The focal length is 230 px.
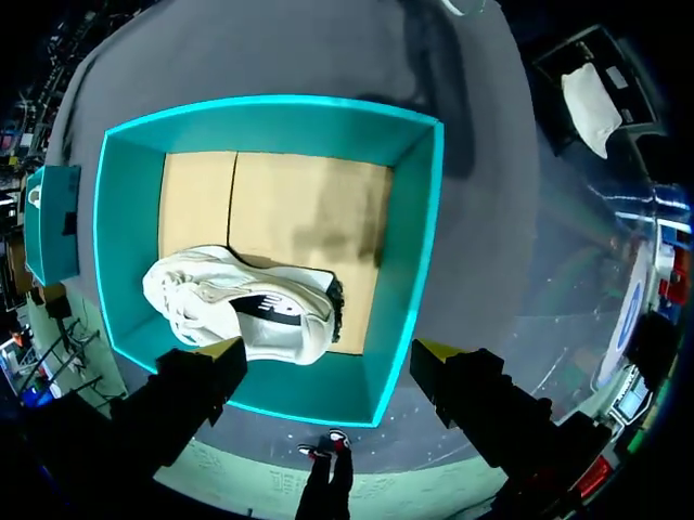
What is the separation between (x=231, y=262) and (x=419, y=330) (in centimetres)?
28.8

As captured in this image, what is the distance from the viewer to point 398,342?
18.4cm

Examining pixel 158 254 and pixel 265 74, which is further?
pixel 158 254

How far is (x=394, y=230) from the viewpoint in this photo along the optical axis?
0.831ft

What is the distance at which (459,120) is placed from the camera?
0.876ft

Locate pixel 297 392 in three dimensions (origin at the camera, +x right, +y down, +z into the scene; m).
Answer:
(-0.048, 0.153, 0.228)

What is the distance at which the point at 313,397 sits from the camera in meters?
0.226

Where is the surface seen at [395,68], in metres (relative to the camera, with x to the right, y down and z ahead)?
(0.085, -0.290, 0.251)

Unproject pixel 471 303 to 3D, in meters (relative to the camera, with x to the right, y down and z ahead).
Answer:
(0.212, 0.072, 0.322)

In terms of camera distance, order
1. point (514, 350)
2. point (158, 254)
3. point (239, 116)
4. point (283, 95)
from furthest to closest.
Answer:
point (514, 350), point (158, 254), point (239, 116), point (283, 95)

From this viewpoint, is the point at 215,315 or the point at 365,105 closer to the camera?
the point at 365,105

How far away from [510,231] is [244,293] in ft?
1.282

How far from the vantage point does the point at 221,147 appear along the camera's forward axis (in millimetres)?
256

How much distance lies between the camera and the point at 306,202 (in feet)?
0.954

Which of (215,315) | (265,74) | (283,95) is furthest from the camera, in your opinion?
(265,74)

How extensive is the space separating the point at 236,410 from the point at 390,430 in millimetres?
322

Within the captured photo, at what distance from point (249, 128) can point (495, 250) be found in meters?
0.376

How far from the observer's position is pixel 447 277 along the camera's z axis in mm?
313

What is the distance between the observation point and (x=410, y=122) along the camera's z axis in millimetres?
149

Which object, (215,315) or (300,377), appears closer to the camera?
(215,315)

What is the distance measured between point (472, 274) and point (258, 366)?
33.3 centimetres

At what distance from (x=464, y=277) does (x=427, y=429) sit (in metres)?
0.360

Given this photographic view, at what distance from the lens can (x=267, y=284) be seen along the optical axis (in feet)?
0.730
